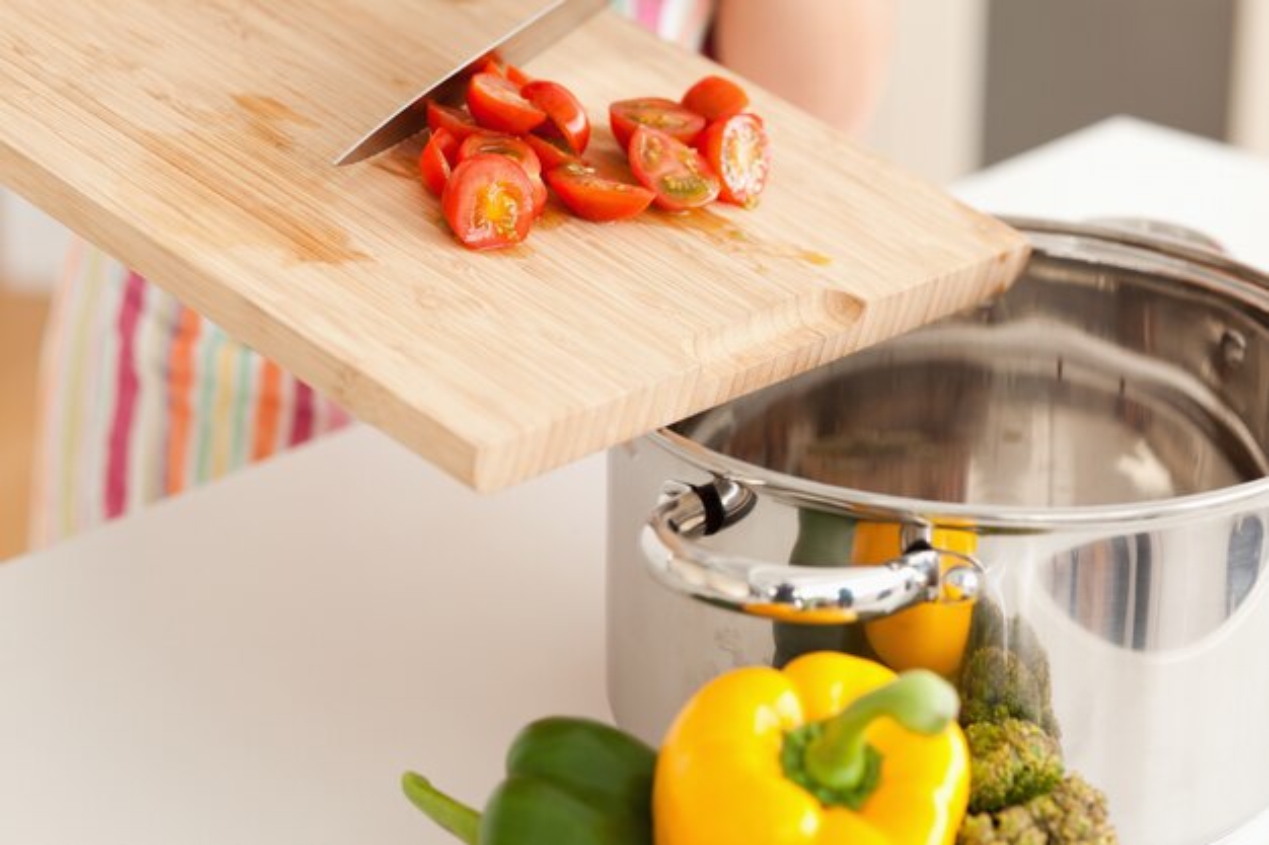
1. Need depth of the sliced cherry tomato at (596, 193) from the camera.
Somewhere near 89.0 cm.
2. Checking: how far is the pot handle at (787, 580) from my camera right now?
I'd say 77.6 cm.
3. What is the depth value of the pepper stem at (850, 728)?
That's 74.5 cm.
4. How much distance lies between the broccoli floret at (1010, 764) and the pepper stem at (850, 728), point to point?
The distance is about 6.9 cm.
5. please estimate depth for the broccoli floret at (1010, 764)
About 79.3 cm.
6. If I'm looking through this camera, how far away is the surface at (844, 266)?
90.2 cm.
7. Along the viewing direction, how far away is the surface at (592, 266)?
Close to 87.4 cm.
